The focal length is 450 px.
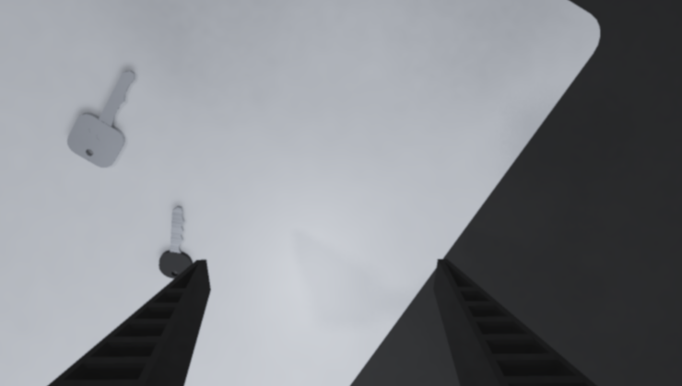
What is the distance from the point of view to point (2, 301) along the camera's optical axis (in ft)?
0.947

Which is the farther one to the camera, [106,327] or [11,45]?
[106,327]

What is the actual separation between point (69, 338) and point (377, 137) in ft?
0.815

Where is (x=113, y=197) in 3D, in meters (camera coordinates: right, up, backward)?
(-0.130, -0.003, -0.258)

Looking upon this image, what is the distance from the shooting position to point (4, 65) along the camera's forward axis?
224 millimetres

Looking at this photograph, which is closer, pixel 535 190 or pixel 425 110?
pixel 425 110

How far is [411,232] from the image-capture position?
27.3 cm

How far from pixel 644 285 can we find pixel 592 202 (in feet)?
0.257

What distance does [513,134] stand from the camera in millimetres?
247

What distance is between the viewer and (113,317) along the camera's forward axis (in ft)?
0.973

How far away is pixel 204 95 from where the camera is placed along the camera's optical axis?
0.233 m

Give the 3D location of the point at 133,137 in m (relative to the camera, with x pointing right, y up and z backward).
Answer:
(-0.111, 0.030, -0.242)

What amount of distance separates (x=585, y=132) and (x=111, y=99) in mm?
249

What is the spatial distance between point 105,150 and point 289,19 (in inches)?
4.74

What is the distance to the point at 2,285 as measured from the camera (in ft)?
0.928

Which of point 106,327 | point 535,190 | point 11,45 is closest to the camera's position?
point 11,45

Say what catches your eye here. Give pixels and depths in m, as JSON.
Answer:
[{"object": "key", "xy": [101, 129], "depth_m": 0.237}]

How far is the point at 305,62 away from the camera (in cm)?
22.7
